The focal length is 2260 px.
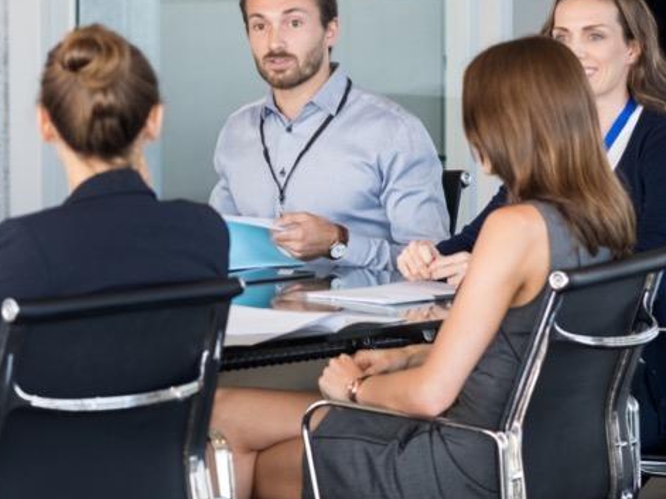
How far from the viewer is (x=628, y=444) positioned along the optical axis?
13.7ft

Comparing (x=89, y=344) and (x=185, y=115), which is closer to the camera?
(x=89, y=344)

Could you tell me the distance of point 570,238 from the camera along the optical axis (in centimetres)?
390

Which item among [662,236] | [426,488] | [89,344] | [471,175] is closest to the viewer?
[89,344]

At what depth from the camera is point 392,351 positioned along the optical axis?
408 centimetres

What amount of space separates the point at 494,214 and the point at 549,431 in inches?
15.6

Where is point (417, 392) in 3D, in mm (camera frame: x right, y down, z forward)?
(140, 236, 3795)

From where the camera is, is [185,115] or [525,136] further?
[185,115]

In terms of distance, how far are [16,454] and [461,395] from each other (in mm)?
923

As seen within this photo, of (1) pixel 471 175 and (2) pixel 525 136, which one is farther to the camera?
(1) pixel 471 175

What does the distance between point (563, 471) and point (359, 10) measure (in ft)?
9.91

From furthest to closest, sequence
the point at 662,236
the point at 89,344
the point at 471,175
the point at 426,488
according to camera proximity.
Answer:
the point at 471,175 > the point at 662,236 > the point at 426,488 > the point at 89,344

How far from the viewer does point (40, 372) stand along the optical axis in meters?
3.17

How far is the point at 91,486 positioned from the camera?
11.0 feet

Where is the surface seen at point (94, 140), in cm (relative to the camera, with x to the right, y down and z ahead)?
(-38, -17, 356)

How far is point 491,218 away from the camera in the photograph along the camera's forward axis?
3.81 m

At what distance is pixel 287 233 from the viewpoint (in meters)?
4.64

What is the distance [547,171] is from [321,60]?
1325 mm

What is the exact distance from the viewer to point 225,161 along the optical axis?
17.4ft

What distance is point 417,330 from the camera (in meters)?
4.15

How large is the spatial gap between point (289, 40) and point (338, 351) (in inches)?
45.5

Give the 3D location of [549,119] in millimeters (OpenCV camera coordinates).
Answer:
(372, -225, 3926)

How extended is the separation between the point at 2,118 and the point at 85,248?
13.7 feet
